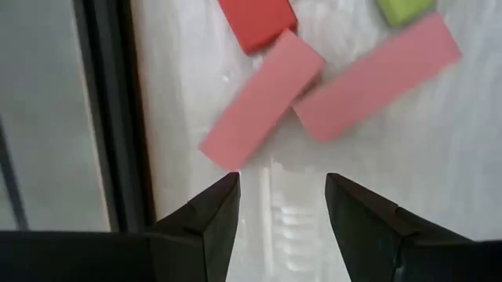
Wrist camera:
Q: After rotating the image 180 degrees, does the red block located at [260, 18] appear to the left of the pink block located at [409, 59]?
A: No.
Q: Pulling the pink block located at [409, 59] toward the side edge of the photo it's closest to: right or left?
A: Right.
